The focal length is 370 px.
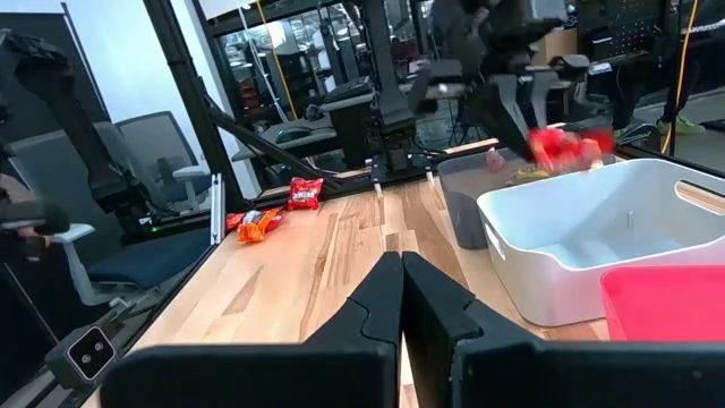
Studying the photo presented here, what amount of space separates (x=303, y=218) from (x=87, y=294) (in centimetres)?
135.7

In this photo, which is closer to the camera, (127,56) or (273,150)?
(273,150)

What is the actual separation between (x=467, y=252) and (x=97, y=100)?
2575 mm

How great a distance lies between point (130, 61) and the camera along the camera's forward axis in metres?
2.861

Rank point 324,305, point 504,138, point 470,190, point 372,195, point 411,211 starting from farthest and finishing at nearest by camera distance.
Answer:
point 372,195
point 411,211
point 470,190
point 324,305
point 504,138

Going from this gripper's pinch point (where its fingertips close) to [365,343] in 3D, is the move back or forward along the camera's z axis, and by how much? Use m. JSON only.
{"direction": "back", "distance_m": 0.052}

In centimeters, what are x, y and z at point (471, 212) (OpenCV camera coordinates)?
(12.0, 0.9, 43.3)

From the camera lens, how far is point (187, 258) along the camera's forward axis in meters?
1.612

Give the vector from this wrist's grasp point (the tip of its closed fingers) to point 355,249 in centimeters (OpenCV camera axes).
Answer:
(-3.1, 4.7, 42.8)

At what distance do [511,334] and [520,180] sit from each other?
0.579 meters

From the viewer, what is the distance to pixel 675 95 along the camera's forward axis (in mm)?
2339

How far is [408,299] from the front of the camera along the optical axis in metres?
0.088

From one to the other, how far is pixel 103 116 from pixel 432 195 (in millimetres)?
2395

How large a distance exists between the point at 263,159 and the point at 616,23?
7.170 feet

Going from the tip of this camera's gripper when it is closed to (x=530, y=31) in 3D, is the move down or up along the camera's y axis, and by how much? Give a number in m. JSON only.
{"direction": "up", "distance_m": 0.167}

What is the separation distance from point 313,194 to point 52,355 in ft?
1.503

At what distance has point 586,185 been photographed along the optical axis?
0.400 m

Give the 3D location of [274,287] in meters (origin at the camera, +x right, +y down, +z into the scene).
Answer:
(-0.127, 0.111, 0.495)

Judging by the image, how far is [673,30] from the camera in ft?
6.478

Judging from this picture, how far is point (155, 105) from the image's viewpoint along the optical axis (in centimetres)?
303.7

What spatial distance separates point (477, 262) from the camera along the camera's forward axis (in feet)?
1.427

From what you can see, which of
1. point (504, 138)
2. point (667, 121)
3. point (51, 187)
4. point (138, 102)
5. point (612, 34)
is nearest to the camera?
point (504, 138)

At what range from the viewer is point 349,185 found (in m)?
0.779

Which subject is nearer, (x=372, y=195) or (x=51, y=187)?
(x=372, y=195)

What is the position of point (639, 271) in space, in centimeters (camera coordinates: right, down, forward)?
(18.9, 4.7, 25.7)

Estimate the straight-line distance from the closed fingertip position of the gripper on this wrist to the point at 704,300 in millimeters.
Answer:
263

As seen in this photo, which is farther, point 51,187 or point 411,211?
point 51,187
